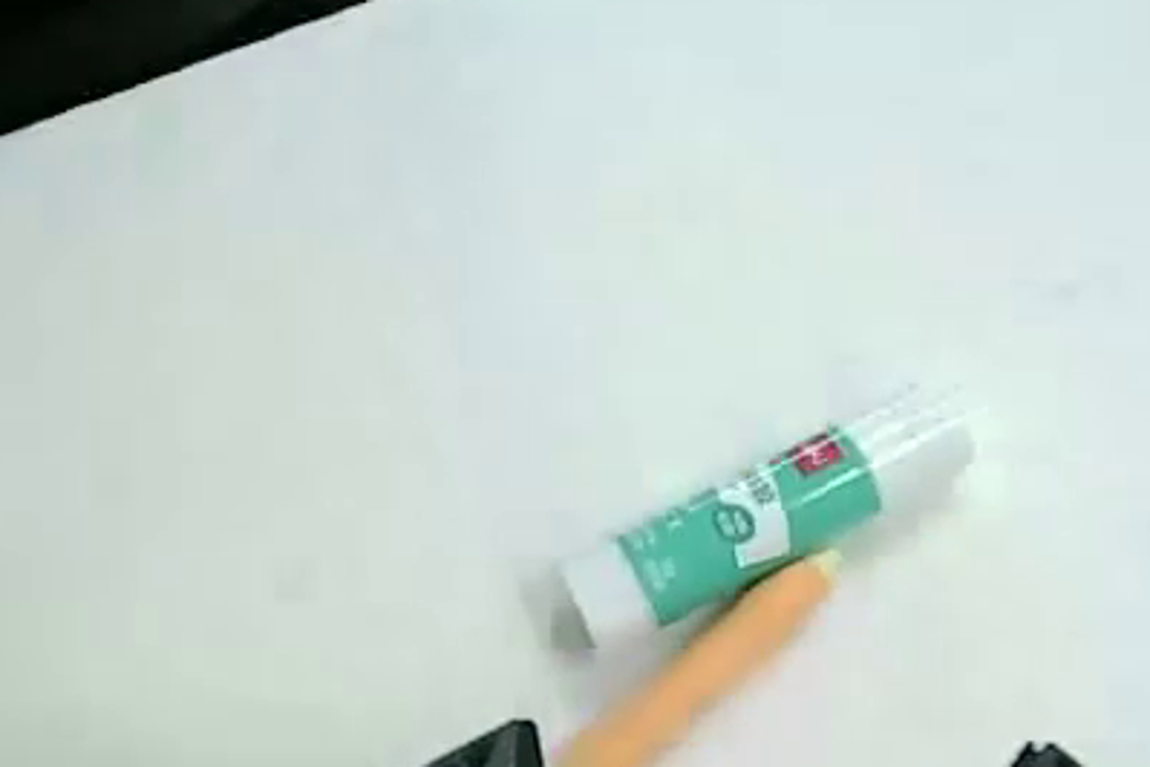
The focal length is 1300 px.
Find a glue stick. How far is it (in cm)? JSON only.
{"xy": [696, 555], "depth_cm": 25.8}
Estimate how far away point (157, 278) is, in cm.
31.9
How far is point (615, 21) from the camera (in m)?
0.340
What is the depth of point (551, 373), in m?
0.298
